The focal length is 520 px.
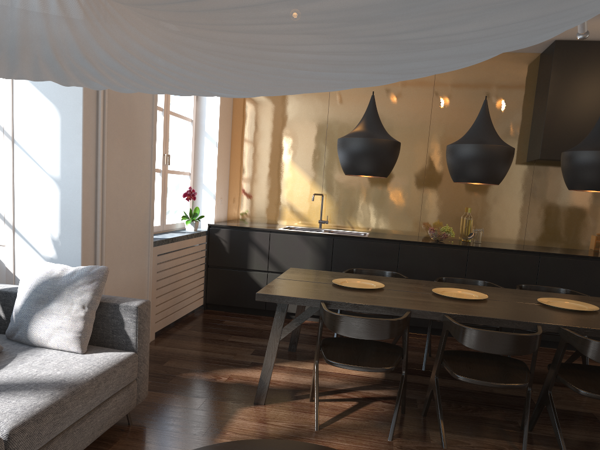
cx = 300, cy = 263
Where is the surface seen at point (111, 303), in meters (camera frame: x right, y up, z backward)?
(-0.98, -0.21, -2.70)

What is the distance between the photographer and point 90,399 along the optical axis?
2.26 meters

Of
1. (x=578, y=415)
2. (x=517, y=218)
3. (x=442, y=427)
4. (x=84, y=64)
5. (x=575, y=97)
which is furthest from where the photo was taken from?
(x=517, y=218)

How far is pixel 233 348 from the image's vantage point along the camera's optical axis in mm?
4138

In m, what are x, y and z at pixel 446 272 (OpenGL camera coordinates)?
(1.37, -0.08, -4.86)

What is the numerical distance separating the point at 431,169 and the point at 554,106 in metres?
1.25

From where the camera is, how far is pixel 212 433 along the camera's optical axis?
2.72 m

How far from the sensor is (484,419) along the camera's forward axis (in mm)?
3132

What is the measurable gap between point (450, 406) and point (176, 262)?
256 cm

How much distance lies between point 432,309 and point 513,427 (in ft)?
2.88

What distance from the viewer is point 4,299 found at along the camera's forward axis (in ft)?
9.17

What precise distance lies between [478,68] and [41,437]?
5.04m

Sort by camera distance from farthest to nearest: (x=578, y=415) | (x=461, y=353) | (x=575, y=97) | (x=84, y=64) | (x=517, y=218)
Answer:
(x=517, y=218) → (x=575, y=97) → (x=578, y=415) → (x=461, y=353) → (x=84, y=64)

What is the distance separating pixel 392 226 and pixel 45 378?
4.07 metres

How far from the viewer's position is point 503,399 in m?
3.48

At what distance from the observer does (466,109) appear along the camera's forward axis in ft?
17.4

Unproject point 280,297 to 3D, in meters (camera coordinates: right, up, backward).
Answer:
(-0.11, -0.20, -3.02)

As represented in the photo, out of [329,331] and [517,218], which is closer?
[329,331]

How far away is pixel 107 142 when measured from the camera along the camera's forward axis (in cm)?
321

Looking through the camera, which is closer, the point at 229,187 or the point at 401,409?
the point at 401,409

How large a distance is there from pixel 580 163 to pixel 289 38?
3058 millimetres

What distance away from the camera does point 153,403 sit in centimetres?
303

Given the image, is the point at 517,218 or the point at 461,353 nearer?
the point at 461,353
